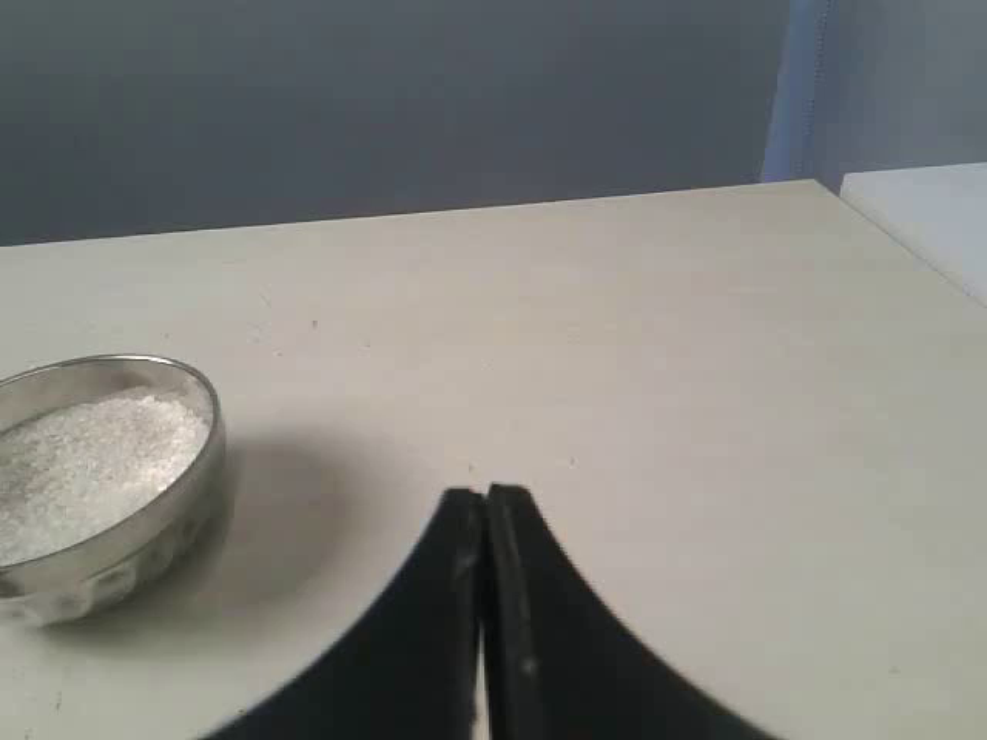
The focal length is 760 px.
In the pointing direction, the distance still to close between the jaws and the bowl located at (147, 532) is 5.9 inches.
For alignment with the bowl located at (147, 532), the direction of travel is left.
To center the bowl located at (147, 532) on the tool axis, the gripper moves 5.1 inches to the left and 4.0 inches down.
